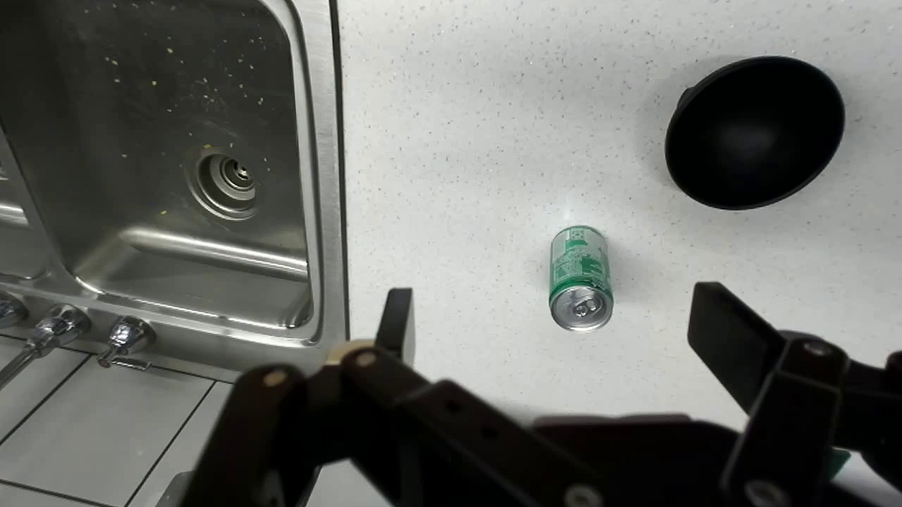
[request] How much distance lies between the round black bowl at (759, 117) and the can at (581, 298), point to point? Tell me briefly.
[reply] Between the round black bowl at (759, 117) and the can at (581, 298), the distance is 0.209 m.
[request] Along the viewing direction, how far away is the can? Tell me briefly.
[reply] The depth of the can is 0.455 m.
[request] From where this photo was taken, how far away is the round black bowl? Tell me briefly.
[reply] The range from the camera to the round black bowl is 0.426 m.
